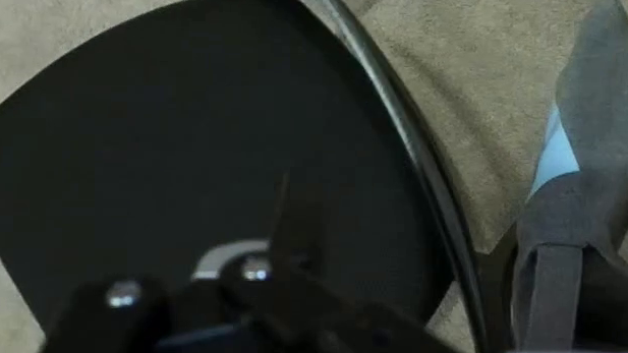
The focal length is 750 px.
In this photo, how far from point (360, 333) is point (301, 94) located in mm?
587

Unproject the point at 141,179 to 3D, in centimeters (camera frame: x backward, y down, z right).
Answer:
(-73.5, 0.2, -16.2)

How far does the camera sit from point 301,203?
0.144 meters

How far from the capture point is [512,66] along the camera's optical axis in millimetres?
1055

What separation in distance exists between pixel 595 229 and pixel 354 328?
39.1cm

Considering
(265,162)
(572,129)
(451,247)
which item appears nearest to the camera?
(451,247)

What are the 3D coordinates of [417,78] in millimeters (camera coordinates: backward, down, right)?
(-1114, -148, 158)

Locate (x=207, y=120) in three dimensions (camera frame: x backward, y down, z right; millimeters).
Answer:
(-704, -53, -97)

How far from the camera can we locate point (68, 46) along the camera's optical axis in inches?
51.50

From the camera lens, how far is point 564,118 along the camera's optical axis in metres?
0.560

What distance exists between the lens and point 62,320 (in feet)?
0.356

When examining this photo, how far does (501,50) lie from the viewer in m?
1.057

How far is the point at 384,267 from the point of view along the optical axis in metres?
0.672

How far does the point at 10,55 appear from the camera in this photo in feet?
4.443

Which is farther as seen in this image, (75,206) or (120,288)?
(75,206)

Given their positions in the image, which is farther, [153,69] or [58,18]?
[58,18]

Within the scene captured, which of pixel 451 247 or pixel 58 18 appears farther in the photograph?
pixel 58 18

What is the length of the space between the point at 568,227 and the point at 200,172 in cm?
37.3

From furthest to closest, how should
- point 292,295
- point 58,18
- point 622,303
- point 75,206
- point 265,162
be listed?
point 58,18
point 75,206
point 265,162
point 622,303
point 292,295

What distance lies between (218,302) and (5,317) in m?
1.479

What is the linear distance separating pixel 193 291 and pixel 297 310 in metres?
0.023

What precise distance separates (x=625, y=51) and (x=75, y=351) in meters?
0.626

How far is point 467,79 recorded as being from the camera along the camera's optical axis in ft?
3.558
